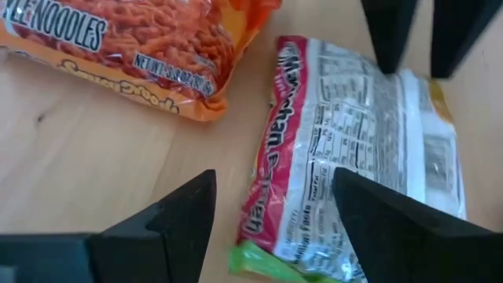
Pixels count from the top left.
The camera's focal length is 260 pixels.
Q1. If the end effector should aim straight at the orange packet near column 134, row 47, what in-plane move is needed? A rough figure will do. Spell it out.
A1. Left by six centimetres, up by six centimetres.

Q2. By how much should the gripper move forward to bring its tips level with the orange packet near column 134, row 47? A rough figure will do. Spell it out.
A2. Two centimetres.

